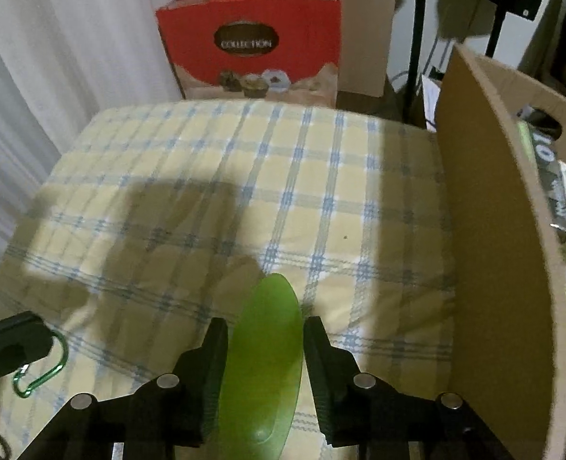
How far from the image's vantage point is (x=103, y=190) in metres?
0.23

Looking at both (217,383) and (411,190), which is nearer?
(217,383)

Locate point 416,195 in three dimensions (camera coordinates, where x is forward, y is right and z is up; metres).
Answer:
(0.204, 0.100, 0.027)

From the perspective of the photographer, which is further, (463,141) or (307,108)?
(307,108)

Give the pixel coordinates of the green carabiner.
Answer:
[40, 370]

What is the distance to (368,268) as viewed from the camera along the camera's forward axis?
0.17 meters

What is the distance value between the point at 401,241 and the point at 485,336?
8.8 cm

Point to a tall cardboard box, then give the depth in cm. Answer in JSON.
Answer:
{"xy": [506, 239], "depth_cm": 10.8}

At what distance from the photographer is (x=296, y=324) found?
0.12 meters

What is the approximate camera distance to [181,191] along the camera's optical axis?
0.707 ft

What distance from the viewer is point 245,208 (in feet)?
0.67

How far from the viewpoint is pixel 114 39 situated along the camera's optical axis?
0.977 ft

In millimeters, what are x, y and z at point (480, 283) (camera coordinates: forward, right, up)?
(128, 105, -26)

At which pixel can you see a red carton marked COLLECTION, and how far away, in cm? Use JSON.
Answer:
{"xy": [248, 47], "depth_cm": 44.2}

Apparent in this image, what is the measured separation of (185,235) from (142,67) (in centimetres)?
33.5

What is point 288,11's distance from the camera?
374 millimetres

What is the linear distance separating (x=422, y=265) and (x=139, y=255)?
0.623 ft

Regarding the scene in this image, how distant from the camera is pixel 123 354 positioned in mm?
149

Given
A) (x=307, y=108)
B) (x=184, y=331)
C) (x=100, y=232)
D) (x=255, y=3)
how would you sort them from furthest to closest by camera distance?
(x=255, y=3) > (x=307, y=108) > (x=100, y=232) > (x=184, y=331)

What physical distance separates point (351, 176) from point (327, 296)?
0.10 metres
